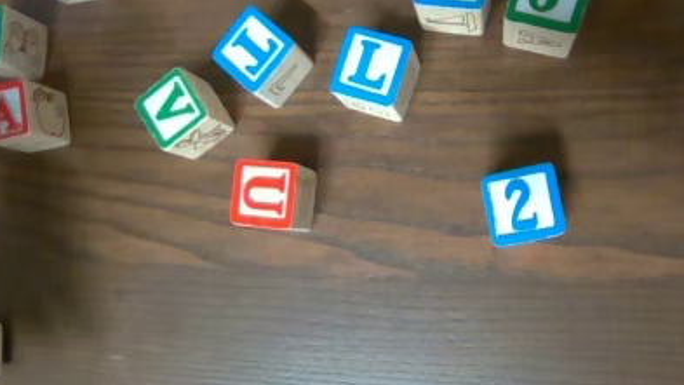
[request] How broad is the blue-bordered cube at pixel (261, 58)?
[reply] I'd estimate 0.040 m.
